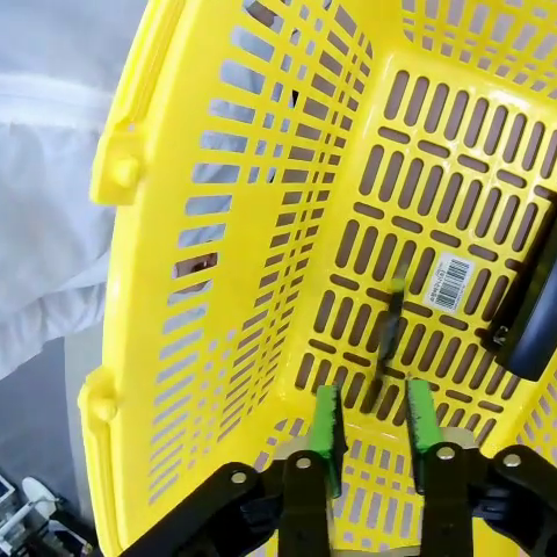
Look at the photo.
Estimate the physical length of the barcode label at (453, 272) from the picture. Approximately 1.5 inches
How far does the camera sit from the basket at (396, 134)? Approximately 10.4 inches
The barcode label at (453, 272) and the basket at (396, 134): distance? Approximately 4.0 inches
